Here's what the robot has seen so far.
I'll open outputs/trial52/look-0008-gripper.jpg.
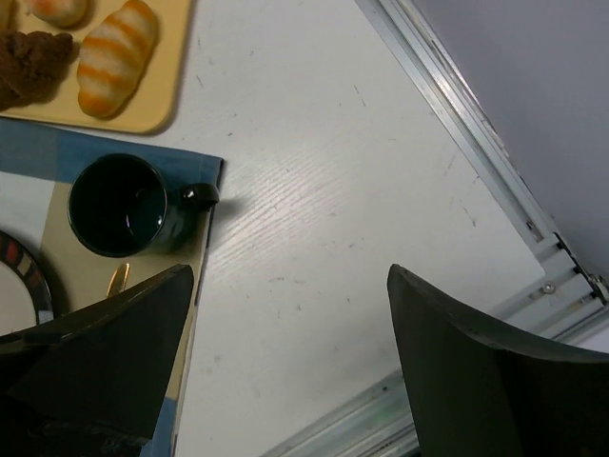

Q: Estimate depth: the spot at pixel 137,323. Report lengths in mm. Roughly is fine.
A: 100 millimeters
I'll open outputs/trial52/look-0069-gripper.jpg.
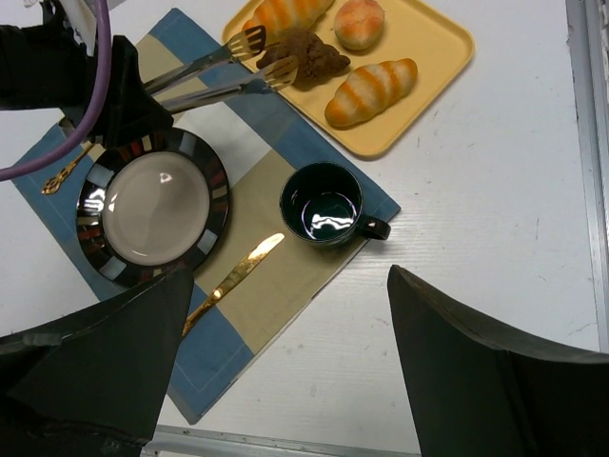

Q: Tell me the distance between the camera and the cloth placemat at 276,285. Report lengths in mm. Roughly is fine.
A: 469 millimeters
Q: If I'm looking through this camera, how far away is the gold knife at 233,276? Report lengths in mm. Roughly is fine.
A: 480 millimeters
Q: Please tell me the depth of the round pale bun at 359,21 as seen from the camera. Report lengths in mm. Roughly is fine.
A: 482 millimeters
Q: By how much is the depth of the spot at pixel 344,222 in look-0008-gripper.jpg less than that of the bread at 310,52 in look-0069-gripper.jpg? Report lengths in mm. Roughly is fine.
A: 95 millimeters
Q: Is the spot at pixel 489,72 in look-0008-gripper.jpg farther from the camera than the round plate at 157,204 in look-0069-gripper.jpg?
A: no
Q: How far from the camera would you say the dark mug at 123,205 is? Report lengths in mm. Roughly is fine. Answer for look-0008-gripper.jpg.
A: 381 millimeters
